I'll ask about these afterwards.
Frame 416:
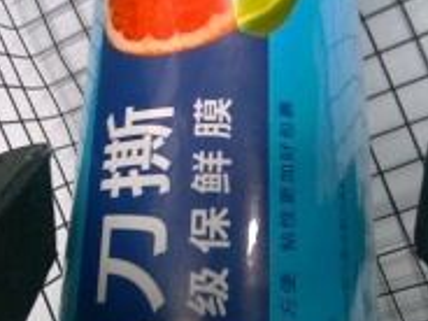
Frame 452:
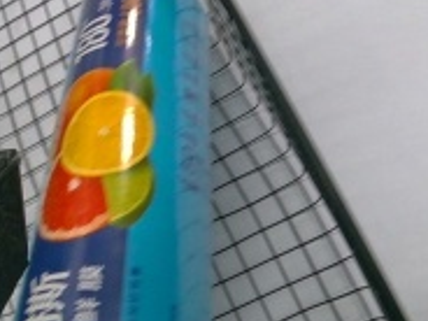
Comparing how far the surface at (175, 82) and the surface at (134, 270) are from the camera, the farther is the surface at (175, 82).
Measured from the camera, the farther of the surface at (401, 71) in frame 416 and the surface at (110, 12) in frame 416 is the surface at (401, 71) in frame 416.
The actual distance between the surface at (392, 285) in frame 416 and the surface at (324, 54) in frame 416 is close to 5 inches.
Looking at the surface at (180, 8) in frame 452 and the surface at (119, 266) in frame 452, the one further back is the surface at (180, 8) in frame 452.
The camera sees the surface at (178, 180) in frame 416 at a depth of 3 inches.
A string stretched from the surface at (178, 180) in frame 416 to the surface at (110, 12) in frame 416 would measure 1 inch.
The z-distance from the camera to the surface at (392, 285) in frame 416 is 7 inches.
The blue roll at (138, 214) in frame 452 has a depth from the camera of 6 inches.
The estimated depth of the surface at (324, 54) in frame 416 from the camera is 4 inches.
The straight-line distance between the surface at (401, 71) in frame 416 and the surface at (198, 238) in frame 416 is 5 inches.
